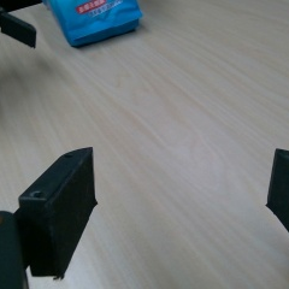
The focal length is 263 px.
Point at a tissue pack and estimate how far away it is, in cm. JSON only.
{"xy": [98, 18], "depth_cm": 36.2}
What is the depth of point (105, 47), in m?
0.375
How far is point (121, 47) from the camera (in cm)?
37.2
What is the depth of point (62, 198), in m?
0.072
